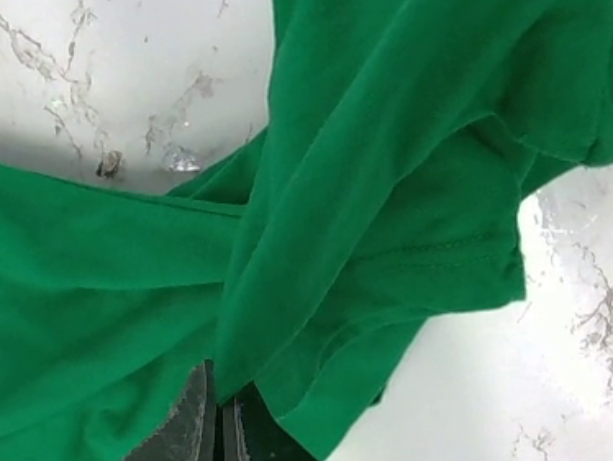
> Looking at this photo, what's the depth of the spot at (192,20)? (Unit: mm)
234 mm
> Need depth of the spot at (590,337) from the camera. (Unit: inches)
9.3 in
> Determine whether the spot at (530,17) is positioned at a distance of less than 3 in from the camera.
no
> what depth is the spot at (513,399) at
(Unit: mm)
247 mm
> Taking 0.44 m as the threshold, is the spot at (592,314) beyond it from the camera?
no
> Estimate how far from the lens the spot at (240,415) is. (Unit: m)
0.107 m
